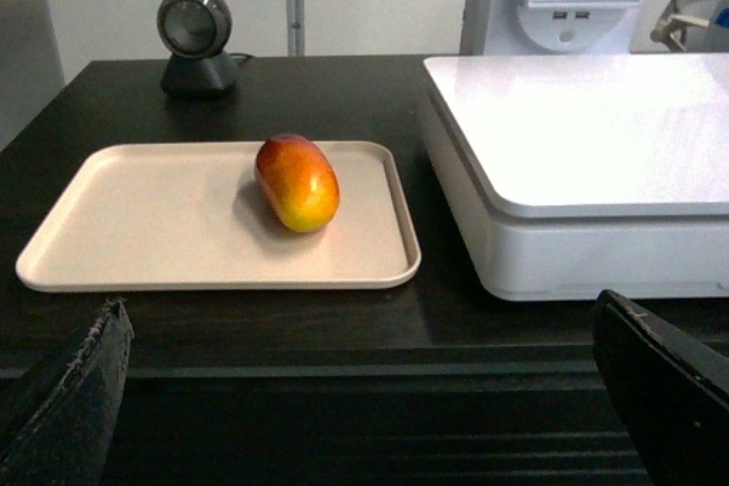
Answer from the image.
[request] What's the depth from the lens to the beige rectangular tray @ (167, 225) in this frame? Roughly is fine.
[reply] 0.49 m
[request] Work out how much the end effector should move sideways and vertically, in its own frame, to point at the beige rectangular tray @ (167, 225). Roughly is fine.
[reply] left 0.13 m / down 0.21 m
